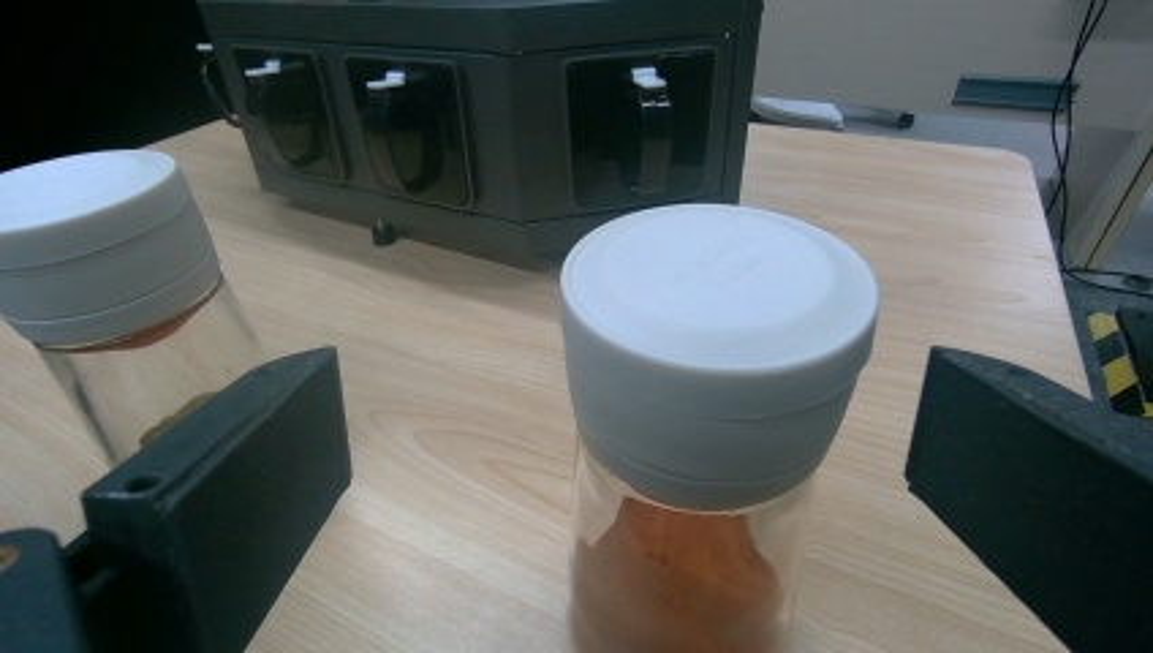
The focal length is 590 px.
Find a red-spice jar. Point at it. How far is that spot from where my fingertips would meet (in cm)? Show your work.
Where the fingertips would meet: at (622, 361), depth ≈ 11.2 cm
Red-spice jar: at (719, 319), depth ≈ 10.5 cm
Forward = object depth − fingertip depth = 10.5 − 11.2 = -0.7 cm
Right of the fingertips ≈ 1.7 cm
Down from the fingertips ≈ -0.8 cm
Total distance = √(forward² + right² + down²) = √((-0.7)² + 1.7² + (-0.8)²) = 2.0 cm
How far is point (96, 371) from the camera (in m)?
0.183
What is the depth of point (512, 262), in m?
0.411
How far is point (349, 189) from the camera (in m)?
0.441
